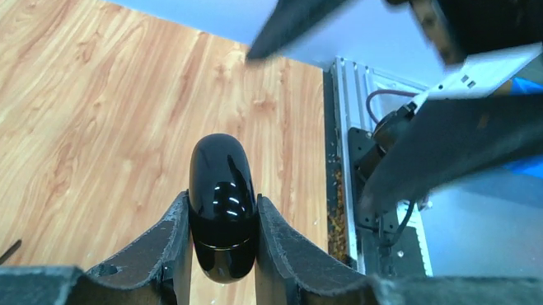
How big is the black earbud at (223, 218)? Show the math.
Physical span ≈ 5.4 cm
Edges: (208, 135), (235, 280)
Span in the image = √((235 − 208)² + (280 − 135)²) = 147 px
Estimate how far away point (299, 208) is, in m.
0.519
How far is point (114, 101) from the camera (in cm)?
54.5
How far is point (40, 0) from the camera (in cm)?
63.5
